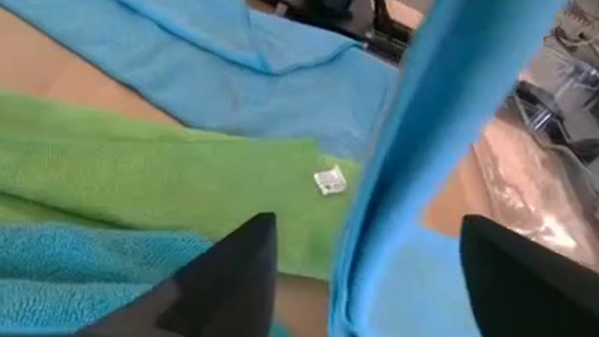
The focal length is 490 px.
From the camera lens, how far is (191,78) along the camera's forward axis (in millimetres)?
420

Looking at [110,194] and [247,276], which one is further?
[110,194]

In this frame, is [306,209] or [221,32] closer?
[306,209]

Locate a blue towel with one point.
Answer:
[465, 118]

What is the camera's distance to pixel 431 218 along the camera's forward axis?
45.1cm

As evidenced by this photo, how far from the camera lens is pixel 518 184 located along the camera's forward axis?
1.835ft

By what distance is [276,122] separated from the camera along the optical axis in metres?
0.432

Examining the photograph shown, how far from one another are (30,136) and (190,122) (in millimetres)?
114

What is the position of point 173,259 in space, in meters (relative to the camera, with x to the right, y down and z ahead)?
(-0.074, 0.054, 0.293)

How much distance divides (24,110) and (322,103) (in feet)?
0.847

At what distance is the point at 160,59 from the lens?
16.44 inches

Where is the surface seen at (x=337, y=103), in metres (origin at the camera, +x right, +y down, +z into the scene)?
(0.039, -0.065, 0.491)

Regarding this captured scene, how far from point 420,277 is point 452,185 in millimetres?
149

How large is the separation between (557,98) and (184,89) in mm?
492

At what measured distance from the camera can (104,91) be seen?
374 mm

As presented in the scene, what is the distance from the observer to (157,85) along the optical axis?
39.8 cm

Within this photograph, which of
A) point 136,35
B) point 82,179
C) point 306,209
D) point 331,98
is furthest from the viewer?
point 331,98

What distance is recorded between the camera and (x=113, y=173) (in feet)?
1.041
